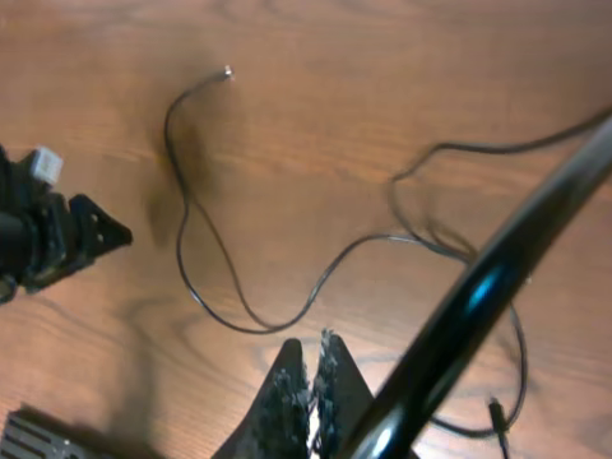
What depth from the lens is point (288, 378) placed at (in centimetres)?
7.4

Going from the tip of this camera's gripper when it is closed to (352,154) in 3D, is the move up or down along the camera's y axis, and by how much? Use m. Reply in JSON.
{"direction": "up", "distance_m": 0.123}

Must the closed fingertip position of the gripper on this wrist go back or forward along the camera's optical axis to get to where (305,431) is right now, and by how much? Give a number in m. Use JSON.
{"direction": "back", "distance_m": 0.035}

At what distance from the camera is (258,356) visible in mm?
484

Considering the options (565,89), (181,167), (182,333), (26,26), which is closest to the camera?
(565,89)

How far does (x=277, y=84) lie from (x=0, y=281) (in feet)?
1.258

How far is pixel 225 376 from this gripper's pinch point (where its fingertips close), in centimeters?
43.4

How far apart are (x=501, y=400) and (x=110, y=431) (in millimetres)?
475

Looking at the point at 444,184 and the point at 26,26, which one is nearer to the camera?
the point at 444,184

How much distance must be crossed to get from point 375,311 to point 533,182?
208mm

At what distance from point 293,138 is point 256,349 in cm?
26.3

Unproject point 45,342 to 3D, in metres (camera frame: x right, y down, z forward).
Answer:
(-0.386, 0.167, 0.605)

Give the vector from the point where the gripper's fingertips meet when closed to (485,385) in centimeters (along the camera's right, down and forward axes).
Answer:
(17.3, 11.6, 30.3)

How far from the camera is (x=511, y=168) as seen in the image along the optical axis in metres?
0.427

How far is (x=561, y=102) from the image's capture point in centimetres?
42.3

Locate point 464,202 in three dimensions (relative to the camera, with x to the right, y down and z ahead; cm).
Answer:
(16.8, -2.9, 43.8)

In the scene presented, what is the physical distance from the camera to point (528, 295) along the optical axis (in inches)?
15.76

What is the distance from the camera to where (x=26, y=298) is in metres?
0.637

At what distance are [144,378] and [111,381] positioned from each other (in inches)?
2.19

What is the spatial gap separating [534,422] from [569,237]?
0.176 m

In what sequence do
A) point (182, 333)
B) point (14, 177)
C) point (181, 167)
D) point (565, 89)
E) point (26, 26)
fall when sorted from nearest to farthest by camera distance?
point (14, 177) < point (565, 89) < point (182, 333) < point (181, 167) < point (26, 26)

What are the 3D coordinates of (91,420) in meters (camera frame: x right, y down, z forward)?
(-0.288, 0.256, 0.549)

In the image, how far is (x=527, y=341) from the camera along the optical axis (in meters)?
0.393

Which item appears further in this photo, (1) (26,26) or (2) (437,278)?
(1) (26,26)

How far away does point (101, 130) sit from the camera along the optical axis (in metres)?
0.649

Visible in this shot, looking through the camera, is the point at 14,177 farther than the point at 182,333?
No

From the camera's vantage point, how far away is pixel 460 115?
0.457 metres
